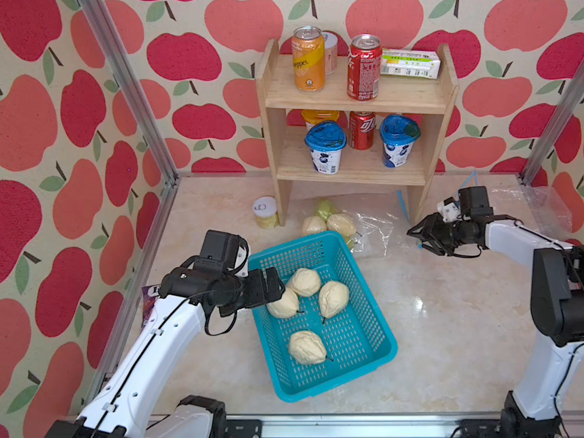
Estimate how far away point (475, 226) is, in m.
0.764
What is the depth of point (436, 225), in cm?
89.6
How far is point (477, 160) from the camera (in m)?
1.236
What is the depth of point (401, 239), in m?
0.992
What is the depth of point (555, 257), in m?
0.543
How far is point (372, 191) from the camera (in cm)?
120.3
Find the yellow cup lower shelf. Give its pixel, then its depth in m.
(311, 118), 0.932 m
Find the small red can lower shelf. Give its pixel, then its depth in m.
(361, 125), 0.922 m
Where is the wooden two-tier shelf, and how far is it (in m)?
(363, 168), 0.955 m
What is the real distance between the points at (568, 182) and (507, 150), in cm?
21.8
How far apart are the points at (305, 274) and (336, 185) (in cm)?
37.7
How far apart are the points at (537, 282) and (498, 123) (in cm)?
70.5
